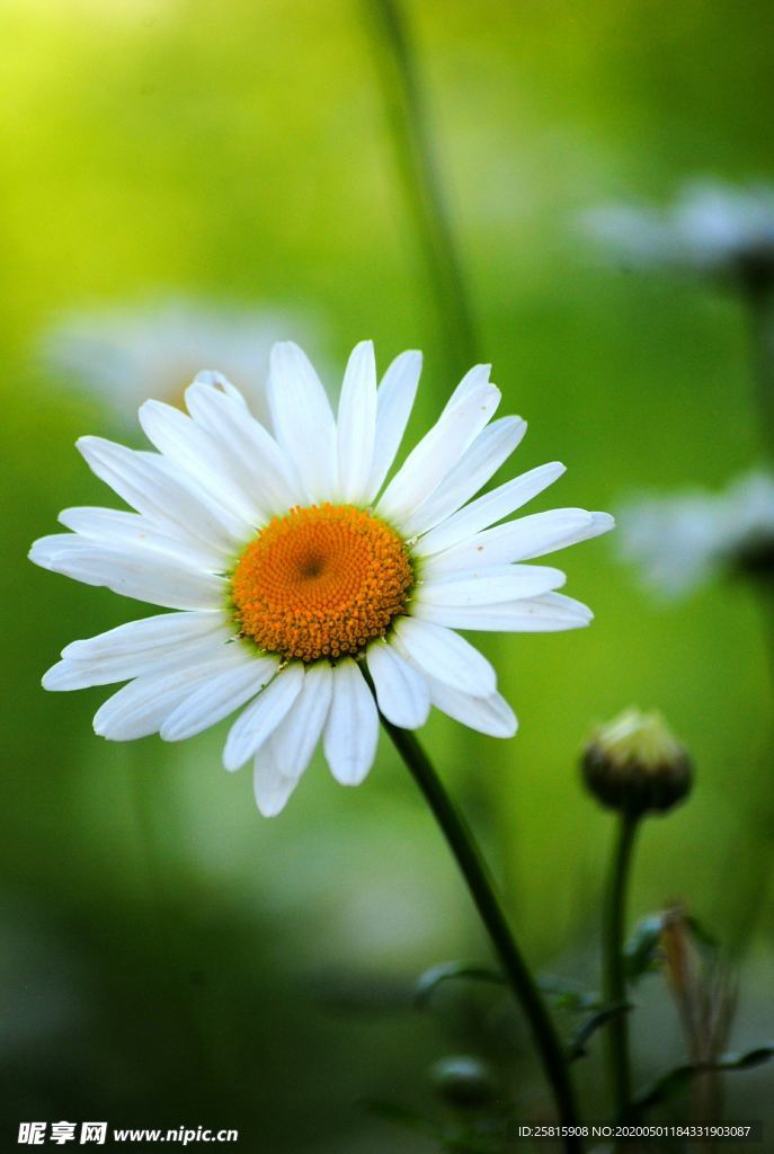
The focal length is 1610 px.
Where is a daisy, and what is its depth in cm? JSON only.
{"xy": [311, 568], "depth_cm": 15.9}
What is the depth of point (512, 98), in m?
0.354
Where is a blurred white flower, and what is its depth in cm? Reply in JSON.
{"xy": [163, 349], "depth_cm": 28.1}
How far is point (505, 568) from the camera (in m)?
0.147
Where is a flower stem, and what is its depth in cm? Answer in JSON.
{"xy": [492, 922], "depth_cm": 14.8}
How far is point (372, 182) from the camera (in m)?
0.360
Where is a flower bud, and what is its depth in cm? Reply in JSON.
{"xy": [637, 764], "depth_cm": 17.5}
